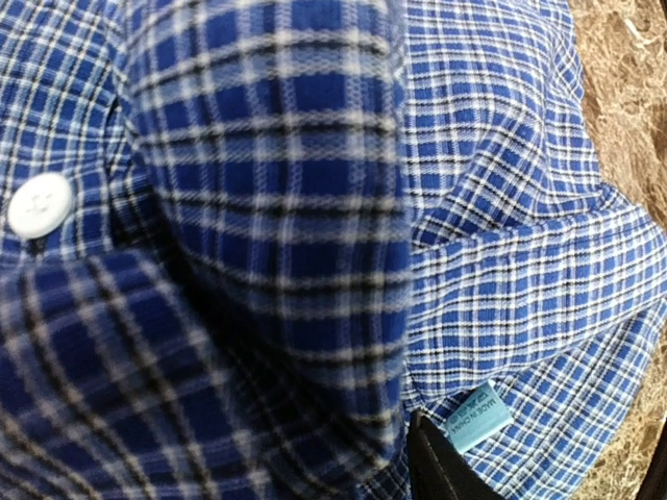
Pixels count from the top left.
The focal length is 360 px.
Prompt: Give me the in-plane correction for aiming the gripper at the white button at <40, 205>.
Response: 50 millimetres left and 75 millimetres up.

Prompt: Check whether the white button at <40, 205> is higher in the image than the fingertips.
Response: Yes.

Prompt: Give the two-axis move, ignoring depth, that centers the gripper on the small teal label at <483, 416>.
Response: 43 millimetres right and 4 millimetres up.

